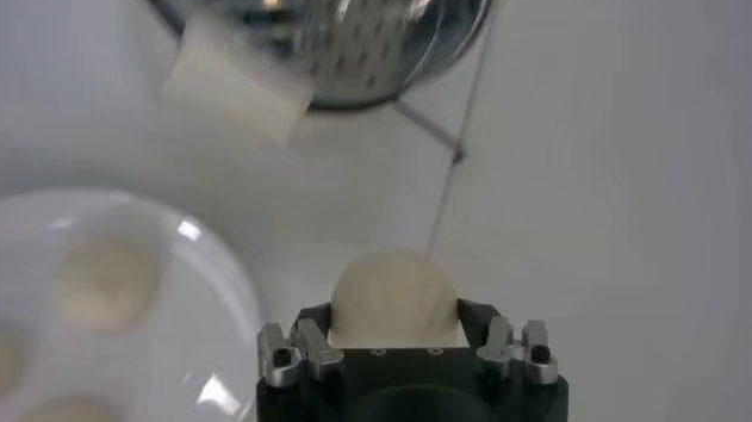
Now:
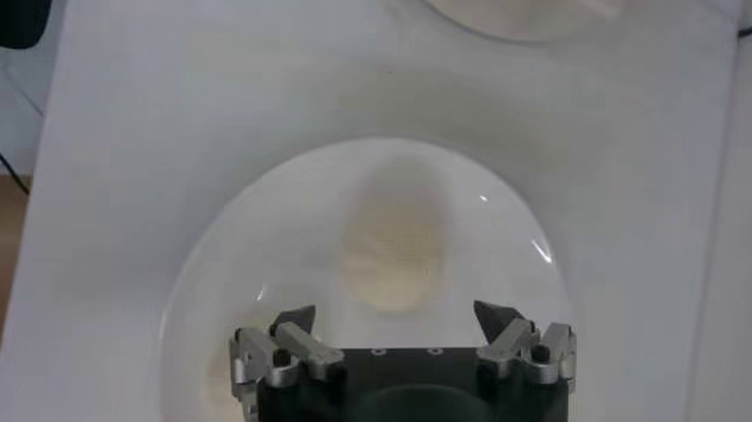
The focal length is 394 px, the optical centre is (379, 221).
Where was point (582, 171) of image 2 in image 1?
[302, 240]
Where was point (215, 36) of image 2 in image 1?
out of view
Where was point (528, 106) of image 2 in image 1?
[263, 185]
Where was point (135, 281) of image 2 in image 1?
out of view
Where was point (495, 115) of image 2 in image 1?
[231, 187]
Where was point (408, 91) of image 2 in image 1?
[153, 157]
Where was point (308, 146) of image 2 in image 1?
[45, 185]
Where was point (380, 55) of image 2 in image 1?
[133, 126]
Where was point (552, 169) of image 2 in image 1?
[276, 236]
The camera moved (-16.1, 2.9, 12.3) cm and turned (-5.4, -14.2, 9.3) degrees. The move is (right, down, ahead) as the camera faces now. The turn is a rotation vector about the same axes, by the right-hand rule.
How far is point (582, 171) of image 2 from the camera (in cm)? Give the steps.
Same point in image 1: (302, 240)
Lens distortion: small
Corrected for the turn = (302, 240) rotated by (5.4, 14.2, -9.3) degrees = (401, 207)
Shift in x = 401 - 582 = -181 px
Pixels from centre = 401 - 379 = 22 px
Depth = (focal length × move right - pixels from centre × move ahead) / shift = (394 × (-16.1) - 22 × 12.3) / (-181) = (-6343.4 - 270.6) / (-181) = -6614 / (-181) = 36.5 cm
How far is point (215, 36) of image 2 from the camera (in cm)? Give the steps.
Same point in image 1: out of view, so can't triangulate
Depth ≈ 27.6 cm
